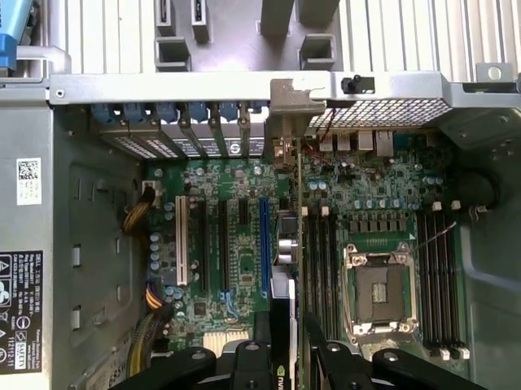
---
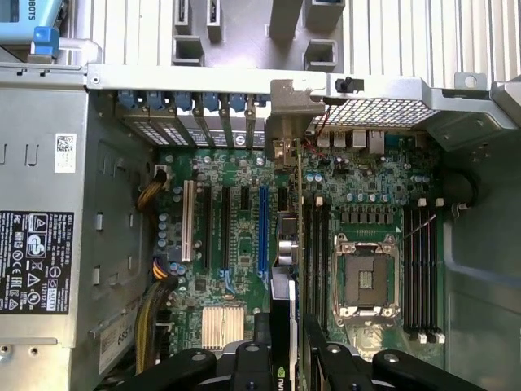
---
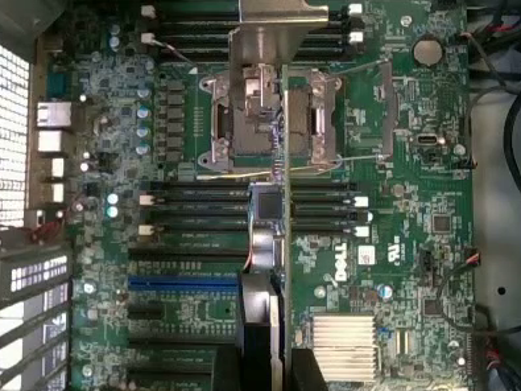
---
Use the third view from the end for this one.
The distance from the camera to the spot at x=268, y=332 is 11 cm.
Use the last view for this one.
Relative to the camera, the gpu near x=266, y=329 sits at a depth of 13 cm.
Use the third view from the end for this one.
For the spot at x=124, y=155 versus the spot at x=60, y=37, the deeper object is the spot at x=60, y=37.
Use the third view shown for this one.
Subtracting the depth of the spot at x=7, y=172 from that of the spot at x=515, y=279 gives 7 cm.
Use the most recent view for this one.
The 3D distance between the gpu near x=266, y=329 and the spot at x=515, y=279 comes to 31 cm.
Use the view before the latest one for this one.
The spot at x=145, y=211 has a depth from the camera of 33 cm.
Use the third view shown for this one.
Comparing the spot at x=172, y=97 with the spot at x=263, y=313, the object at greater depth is the spot at x=172, y=97.
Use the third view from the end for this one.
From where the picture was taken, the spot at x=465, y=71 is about 38 cm away.
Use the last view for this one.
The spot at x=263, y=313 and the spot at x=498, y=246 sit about 30 cm from each other.
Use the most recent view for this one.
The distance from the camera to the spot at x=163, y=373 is 37 cm.
